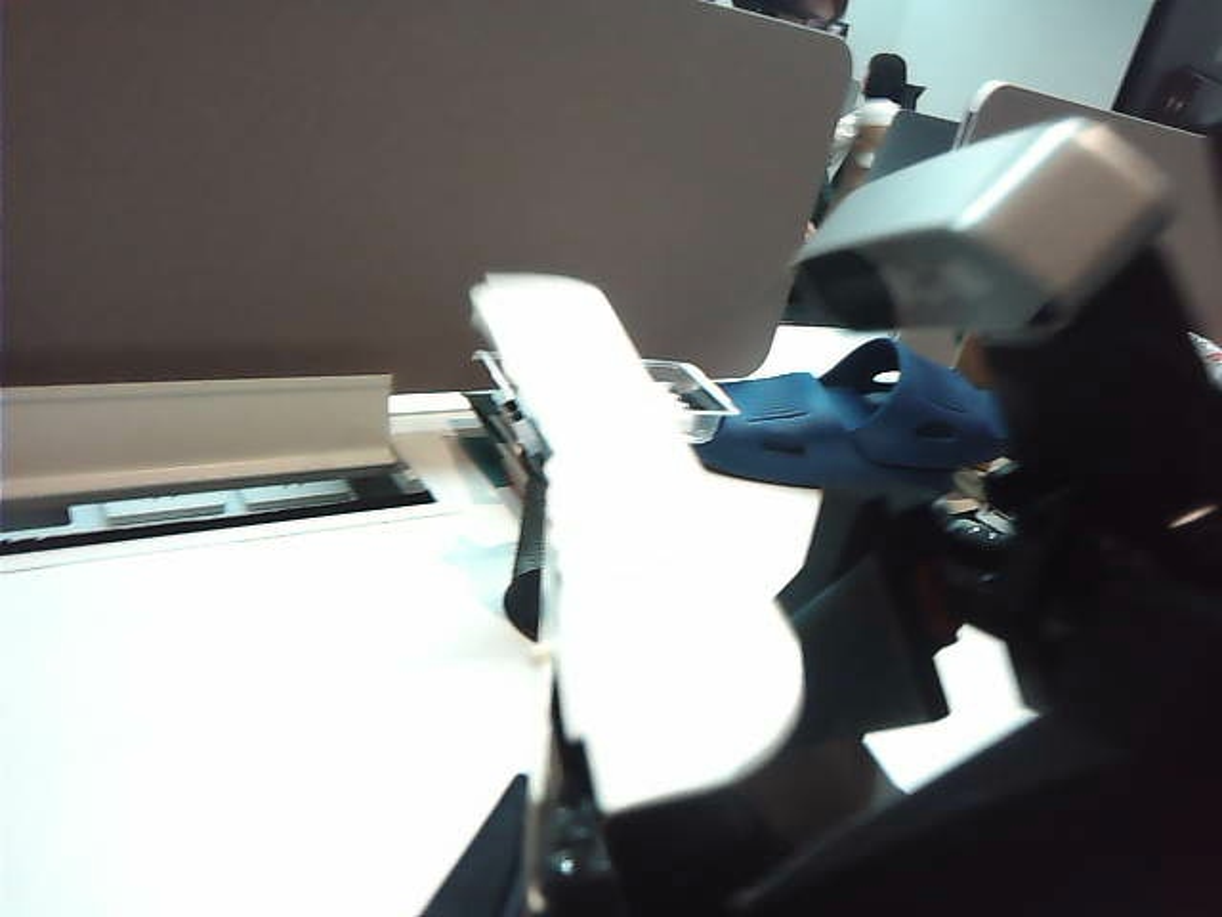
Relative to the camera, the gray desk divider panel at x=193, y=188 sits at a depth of fifty-five centimetres.
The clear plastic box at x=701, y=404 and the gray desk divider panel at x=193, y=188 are thirty-seven centimetres apart.
